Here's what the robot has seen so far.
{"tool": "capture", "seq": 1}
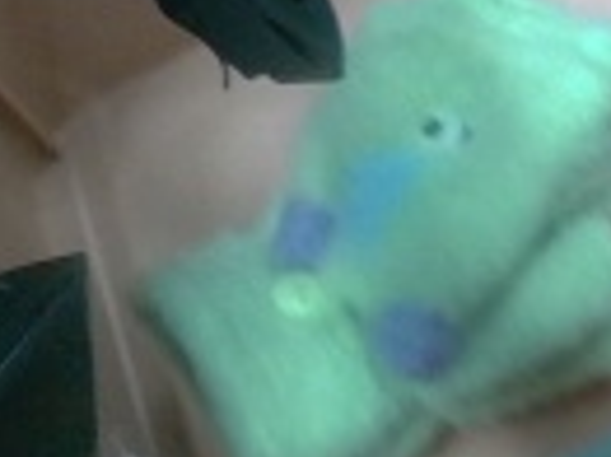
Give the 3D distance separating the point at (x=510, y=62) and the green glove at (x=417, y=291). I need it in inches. A straight line from the point at (x=510, y=62) to the green glove at (x=417, y=291) would be 1.9 in long.
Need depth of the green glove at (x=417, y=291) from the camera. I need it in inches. The green glove at (x=417, y=291) lies at roughly 7.6 in from the camera.
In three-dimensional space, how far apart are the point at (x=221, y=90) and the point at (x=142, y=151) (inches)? The point at (x=142, y=151) lies at a distance from the point at (x=221, y=90) of about 1.1 in.
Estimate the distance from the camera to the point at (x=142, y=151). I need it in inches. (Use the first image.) The range from the camera to the point at (x=142, y=151) is 11.3 in.
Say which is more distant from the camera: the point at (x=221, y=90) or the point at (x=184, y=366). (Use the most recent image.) Of the point at (x=221, y=90) and the point at (x=184, y=366), the more distant from the viewpoint is the point at (x=221, y=90).
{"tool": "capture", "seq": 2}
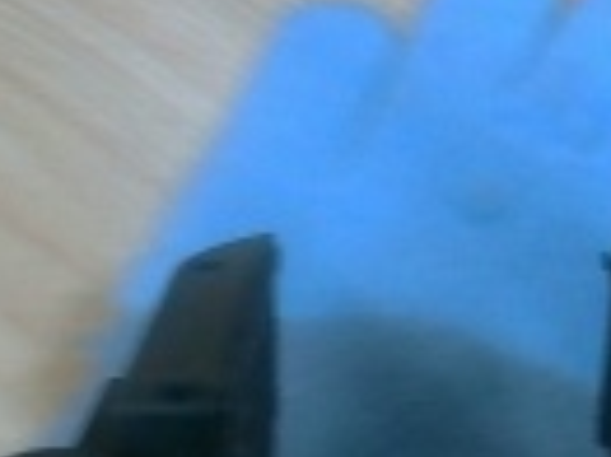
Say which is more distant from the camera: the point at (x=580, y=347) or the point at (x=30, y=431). Between the point at (x=580, y=347) and the point at (x=30, y=431), the more distant from the lens is the point at (x=30, y=431).
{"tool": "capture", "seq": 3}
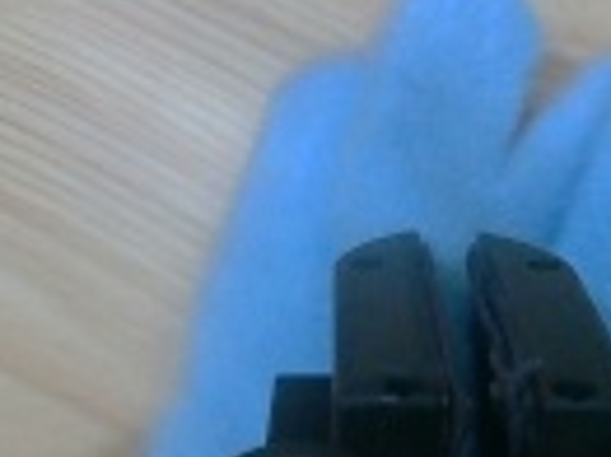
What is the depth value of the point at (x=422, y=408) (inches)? The distance from the camera to the point at (x=422, y=408) is 2.8 in.
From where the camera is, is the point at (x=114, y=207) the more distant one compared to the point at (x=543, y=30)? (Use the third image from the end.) yep
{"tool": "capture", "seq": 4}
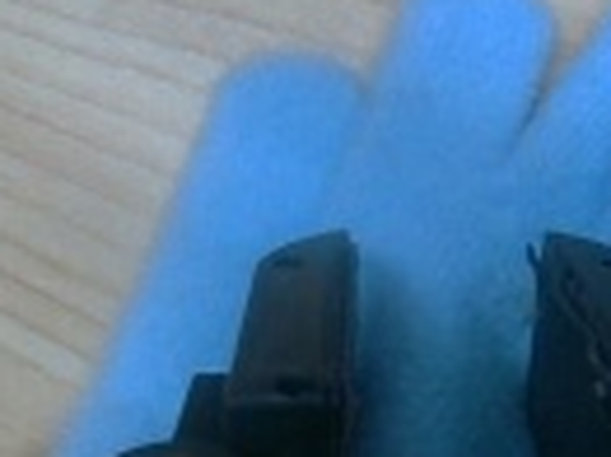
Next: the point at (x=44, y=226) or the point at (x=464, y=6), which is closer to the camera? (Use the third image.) Of the two, the point at (x=44, y=226) and the point at (x=464, y=6), the one nearest the camera is the point at (x=464, y=6).
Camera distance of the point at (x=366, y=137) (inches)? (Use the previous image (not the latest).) Seen from the camera, the point at (x=366, y=137) lies at a depth of 4.3 in.
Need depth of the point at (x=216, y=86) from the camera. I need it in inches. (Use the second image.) The camera is separated from the point at (x=216, y=86) by 6.4 in.
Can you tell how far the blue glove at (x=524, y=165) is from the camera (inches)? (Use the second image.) In camera coordinates, the blue glove at (x=524, y=165) has a depth of 5.5 in.
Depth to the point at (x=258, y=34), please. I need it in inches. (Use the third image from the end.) The distance between the lens and the point at (x=258, y=34) is 6.5 in.
